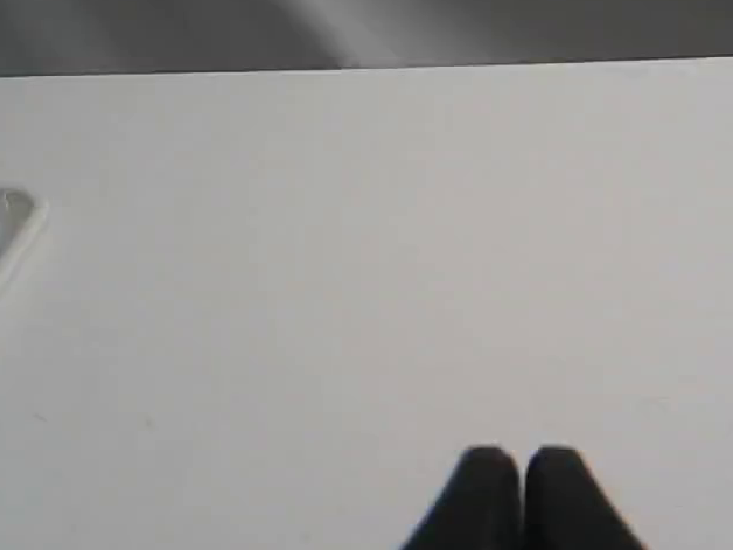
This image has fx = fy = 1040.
> does the spot at pixel (710,239) sit further than 20cm away from the lens
Return a boolean.
True
> Tell me the distance from the viewpoint to the spot at pixel (498,165). (in centimetres) Leave out the unit.
57
> Can you tell how far the tray located at (15,215) is from the camera, in centimetres? Leave out the unit.
53
> Find the distance between the spot at pixel (141,395) and the camera. (in centimetres) Leave out the unit.
41
